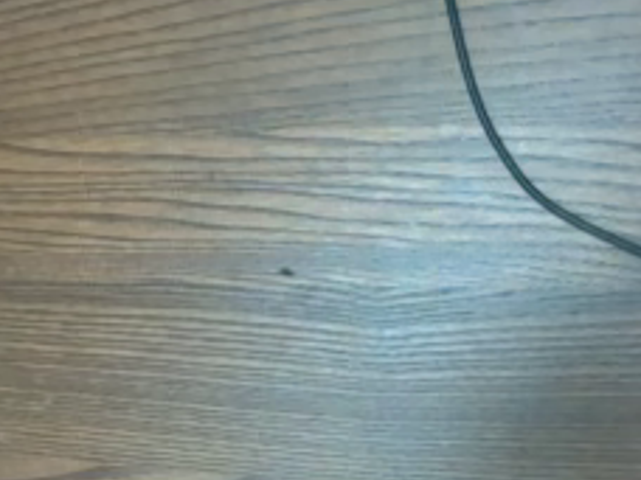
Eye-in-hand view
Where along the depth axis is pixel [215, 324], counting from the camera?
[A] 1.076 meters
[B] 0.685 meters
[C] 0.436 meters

C

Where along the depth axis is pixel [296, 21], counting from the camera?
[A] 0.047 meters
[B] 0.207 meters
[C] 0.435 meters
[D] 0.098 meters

C

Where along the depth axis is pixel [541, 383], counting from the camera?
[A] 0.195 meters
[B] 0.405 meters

B

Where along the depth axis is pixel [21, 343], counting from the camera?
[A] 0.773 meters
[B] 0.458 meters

B

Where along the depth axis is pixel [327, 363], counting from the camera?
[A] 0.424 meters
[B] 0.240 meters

A

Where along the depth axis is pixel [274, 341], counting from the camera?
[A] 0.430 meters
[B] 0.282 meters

A

